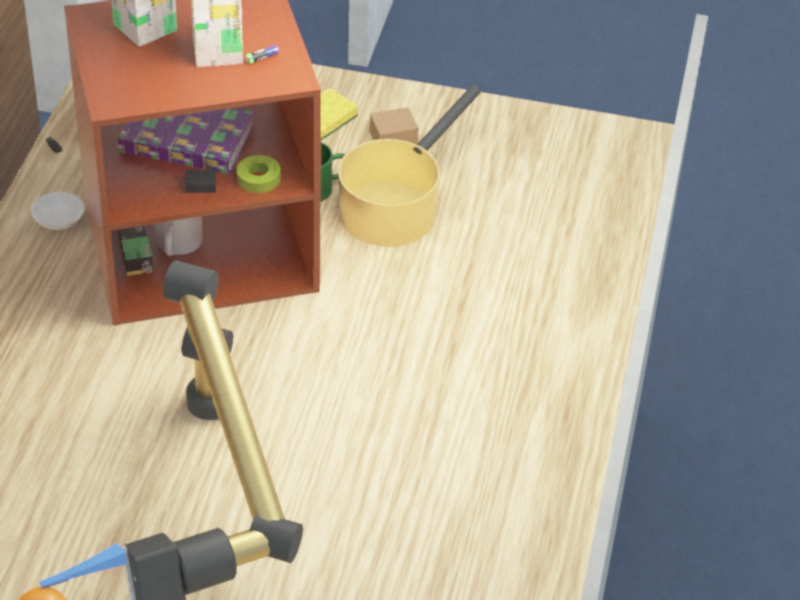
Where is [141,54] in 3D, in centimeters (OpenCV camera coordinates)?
(-38.9, -36.9, 288.7)

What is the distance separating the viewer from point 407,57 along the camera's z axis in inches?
190.71

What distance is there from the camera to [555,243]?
323.8 cm

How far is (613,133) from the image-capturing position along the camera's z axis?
3.450 meters

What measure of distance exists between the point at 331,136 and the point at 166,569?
1.125 meters

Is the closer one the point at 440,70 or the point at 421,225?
the point at 421,225

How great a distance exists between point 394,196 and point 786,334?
1.252m

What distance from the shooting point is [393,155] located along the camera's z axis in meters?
3.291

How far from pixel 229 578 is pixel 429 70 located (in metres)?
2.459

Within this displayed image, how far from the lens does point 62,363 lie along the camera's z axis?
118.27 inches

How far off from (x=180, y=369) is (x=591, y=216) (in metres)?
0.772

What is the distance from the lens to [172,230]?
3.112 metres

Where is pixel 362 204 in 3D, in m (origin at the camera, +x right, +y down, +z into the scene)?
(-0.062, -0.157, 3.165)

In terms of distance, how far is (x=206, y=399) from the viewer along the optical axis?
2913 millimetres

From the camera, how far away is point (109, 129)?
3078mm

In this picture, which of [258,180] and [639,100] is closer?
[258,180]

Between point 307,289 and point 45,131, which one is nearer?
point 307,289
